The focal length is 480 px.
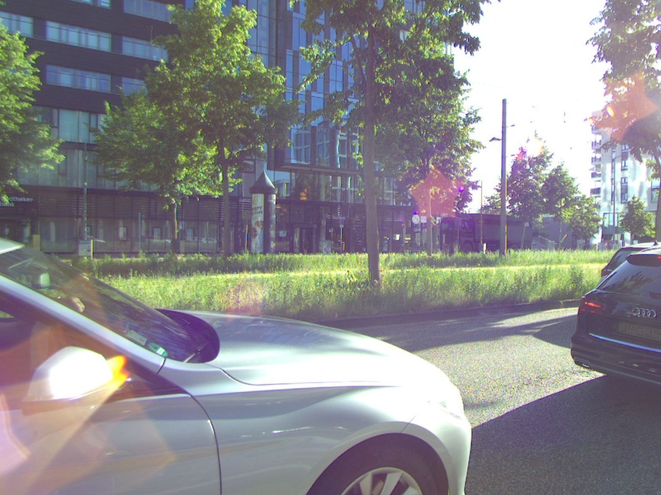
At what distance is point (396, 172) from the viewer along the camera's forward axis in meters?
21.6

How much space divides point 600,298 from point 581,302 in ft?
0.82

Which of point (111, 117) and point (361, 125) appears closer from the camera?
point (361, 125)

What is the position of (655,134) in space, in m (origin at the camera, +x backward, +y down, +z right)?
(-13.83, -3.25, 9.76)

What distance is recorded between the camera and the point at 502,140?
26057 millimetres

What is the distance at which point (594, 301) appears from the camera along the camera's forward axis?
4.55 metres

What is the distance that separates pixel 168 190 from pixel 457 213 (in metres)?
22.7

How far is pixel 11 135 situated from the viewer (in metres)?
24.5

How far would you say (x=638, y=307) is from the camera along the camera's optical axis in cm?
406

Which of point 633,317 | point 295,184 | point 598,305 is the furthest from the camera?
point 295,184

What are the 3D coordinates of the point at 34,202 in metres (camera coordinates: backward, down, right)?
(-38.25, -3.34, -22.28)

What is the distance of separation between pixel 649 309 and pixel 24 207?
140 ft

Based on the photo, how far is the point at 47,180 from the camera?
38.8 meters

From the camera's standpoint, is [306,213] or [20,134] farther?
[306,213]

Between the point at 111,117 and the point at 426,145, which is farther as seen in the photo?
the point at 111,117

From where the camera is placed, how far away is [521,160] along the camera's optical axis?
4186 centimetres

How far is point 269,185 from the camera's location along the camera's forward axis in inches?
1167

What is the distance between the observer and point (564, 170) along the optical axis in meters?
27.5

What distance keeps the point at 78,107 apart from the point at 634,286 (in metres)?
43.3

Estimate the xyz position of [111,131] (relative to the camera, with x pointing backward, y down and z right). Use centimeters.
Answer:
(-2743, -618, -1196)

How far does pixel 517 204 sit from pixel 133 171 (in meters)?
32.4

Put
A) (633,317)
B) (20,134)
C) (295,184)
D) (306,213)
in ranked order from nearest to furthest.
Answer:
(633,317)
(20,134)
(306,213)
(295,184)

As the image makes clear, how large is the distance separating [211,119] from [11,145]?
12.8 m
